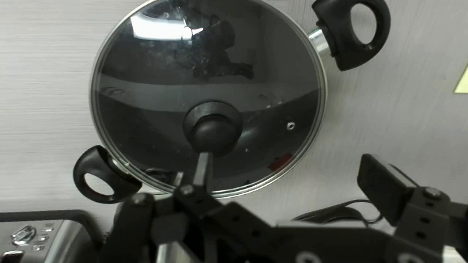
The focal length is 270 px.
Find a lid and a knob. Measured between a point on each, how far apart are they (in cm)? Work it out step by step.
Lid: at (208, 91), depth ≈ 26.1 cm
Knob: at (213, 133), depth ≈ 23.8 cm
Difference in the image plane ≈ 4.2 cm
Depth difference = 26.1 − 23.8 = 2.3 cm
Straight-line distance = √(difference in the image plane² + depth difference²) = √(4.2² + 2.3²) = 4.8 cm
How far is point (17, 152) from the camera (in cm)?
41.7
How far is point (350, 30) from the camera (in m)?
0.25
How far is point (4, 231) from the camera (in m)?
0.42
